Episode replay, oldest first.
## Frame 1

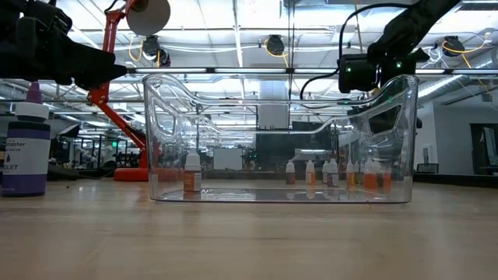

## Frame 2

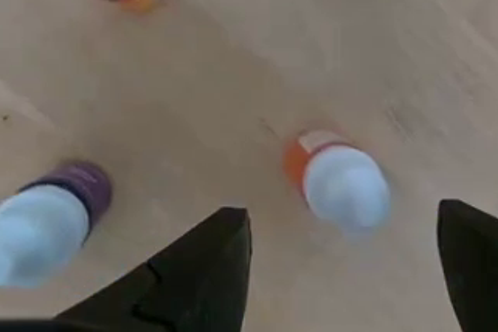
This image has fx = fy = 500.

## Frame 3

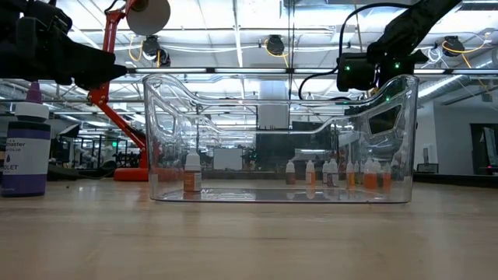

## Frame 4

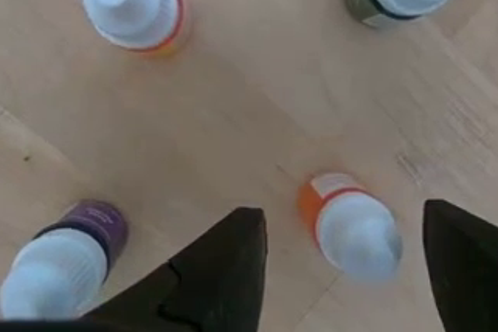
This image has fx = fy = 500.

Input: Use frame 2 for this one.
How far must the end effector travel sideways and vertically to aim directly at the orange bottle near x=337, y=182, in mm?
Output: Left: 2 millimetres and up: 12 millimetres.
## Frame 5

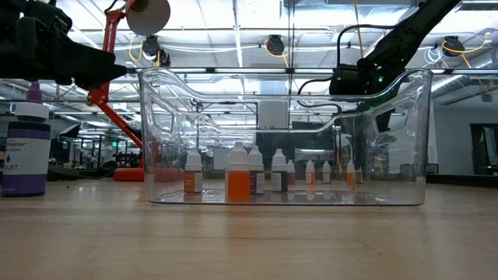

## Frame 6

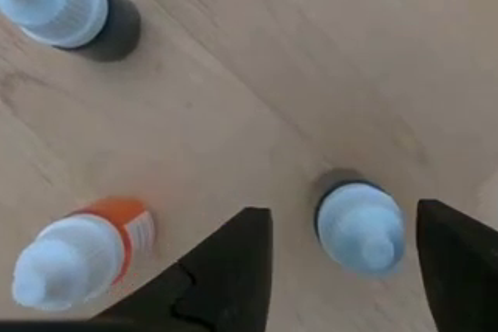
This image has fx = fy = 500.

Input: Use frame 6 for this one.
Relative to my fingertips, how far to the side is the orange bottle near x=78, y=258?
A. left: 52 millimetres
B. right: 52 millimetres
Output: A.
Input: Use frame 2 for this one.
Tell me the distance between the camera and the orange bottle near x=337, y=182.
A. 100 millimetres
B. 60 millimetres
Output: A.
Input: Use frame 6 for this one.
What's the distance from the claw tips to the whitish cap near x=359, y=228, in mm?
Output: 18 millimetres.
